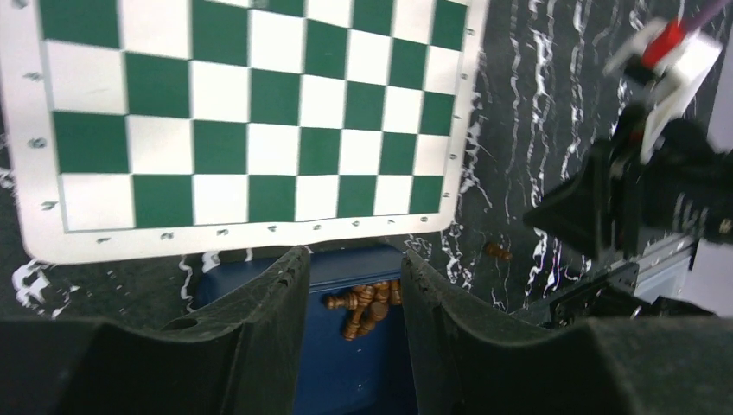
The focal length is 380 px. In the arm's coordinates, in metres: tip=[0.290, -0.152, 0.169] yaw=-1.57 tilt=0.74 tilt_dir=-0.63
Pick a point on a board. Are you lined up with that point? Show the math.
Board: pixel (227, 124)
Going straight down, the gripper lands at: (258, 181)
Error right in the picture ≈ -0.019 m
Error up in the picture ≈ 0.042 m
Picture right, in the arm's axes = (cos(yaw), sin(yaw)) = (cos(-1.57), sin(-1.57)) = (0.001, -1.000)
Picture up, in the arm's axes = (-sin(yaw), cos(yaw)) = (1.000, 0.001)
Move = error right × picture right + error up × picture up = -0.019 × (0.001, -1.000) + 0.042 × (1.000, 0.001) = (0.042, 0.019) m
Target = tip + move = (0.290, -0.152) + (0.042, 0.019) = (0.332, -0.133) m
Distance to move = √(0.042² + 0.019²) = 0.046 m
Lined up (within 0.02 m)? 0.046 ≥ 0.02, so no
